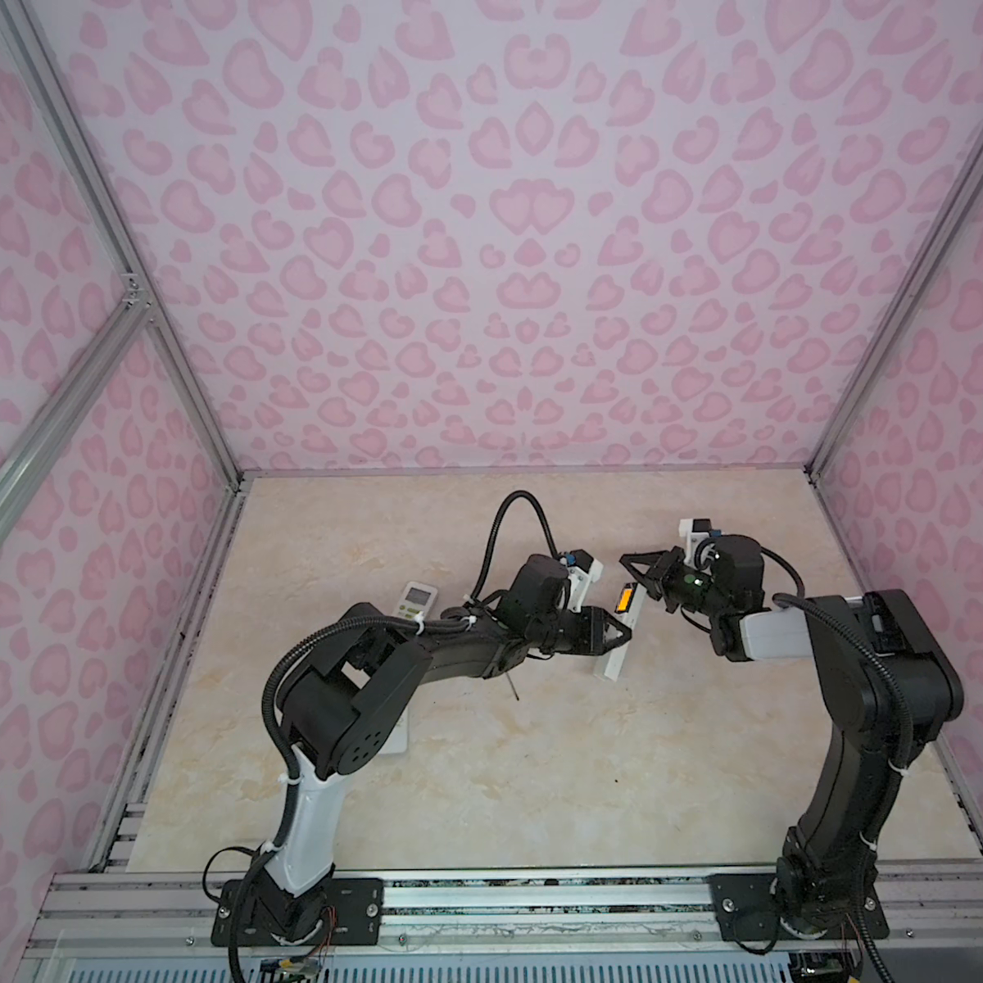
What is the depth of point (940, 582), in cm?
95.3
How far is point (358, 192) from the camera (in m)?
0.868
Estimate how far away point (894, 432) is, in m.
1.056
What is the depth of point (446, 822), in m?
0.820
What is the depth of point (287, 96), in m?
0.780
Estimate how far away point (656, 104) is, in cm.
79.7
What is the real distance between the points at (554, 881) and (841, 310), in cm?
97.3
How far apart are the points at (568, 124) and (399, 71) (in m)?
0.224
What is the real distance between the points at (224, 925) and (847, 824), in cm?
71.3
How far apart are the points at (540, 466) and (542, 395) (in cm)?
17.5
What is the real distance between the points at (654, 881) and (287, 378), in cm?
96.4
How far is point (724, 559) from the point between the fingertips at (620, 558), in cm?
19.8
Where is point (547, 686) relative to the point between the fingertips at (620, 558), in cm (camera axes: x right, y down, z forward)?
-12.1, 19.2, -4.8
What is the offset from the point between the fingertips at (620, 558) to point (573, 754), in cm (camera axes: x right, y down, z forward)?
-9.0, 27.5, -10.8
